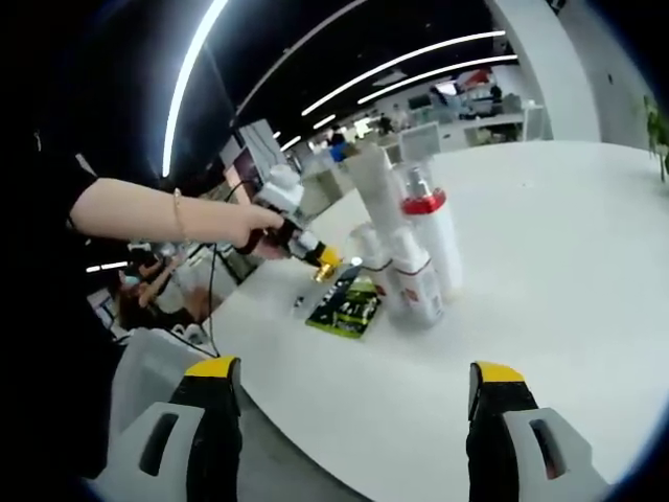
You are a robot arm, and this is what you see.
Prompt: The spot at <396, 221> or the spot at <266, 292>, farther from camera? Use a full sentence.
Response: Of the spot at <396, 221> and the spot at <266, 292>, the more remote from the camera is the spot at <266, 292>.

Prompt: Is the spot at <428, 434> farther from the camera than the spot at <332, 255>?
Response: no

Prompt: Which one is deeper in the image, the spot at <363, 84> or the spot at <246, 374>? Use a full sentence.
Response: Between the spot at <246, 374> and the spot at <363, 84>, the one lying at greater depth is the spot at <363, 84>.

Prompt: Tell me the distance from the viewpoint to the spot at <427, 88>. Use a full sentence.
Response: Along the camera's viewing axis, the spot at <427, 88> is 144.3 in out.

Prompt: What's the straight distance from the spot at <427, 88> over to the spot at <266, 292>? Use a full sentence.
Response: The spot at <427, 88> and the spot at <266, 292> are 215.5 in apart.

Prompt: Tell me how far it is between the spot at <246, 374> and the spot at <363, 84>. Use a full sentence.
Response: The Euclidean distance from the spot at <246, 374> to the spot at <363, 84> measures 214.0 in.

